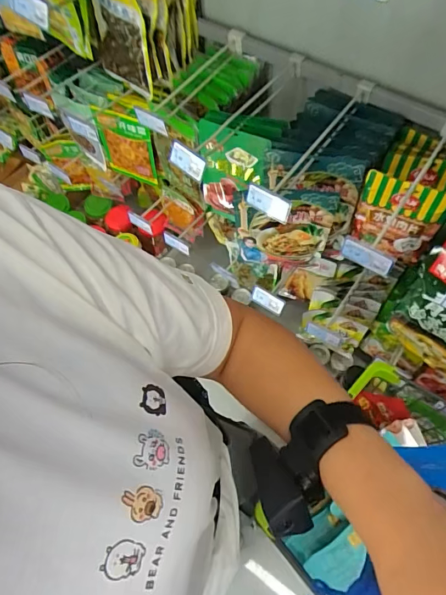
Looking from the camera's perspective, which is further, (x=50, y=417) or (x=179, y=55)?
(x=179, y=55)

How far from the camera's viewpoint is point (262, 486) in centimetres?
30.4

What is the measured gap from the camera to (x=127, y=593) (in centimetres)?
22.5

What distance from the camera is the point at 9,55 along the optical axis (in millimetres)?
1244

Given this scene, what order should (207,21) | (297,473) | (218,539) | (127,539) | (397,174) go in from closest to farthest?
(127,539) → (297,473) → (218,539) → (397,174) → (207,21)

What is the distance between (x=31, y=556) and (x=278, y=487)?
16.7 cm

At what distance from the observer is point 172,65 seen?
1.036m

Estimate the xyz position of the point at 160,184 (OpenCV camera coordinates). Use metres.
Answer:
(-0.193, -0.349, 1.293)

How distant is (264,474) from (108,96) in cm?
107.8

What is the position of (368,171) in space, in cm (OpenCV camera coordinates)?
(27.1, -23.5, 78.0)

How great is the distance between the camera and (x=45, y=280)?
0.214 meters

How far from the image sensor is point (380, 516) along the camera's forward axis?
0.793 feet

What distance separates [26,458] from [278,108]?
98.0cm

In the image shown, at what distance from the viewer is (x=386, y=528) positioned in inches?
9.29

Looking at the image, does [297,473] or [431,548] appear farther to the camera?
[297,473]

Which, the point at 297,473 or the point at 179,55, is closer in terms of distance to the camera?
the point at 297,473

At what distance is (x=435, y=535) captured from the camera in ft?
0.714

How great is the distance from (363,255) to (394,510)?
1.553ft

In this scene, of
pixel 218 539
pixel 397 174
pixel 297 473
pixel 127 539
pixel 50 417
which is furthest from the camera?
pixel 397 174

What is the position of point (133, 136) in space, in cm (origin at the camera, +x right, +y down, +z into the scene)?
(-22.8, -40.8, 106.3)

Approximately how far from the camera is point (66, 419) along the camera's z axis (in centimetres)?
20.8

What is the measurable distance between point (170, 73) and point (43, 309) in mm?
974

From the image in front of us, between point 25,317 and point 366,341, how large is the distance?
3.443 feet
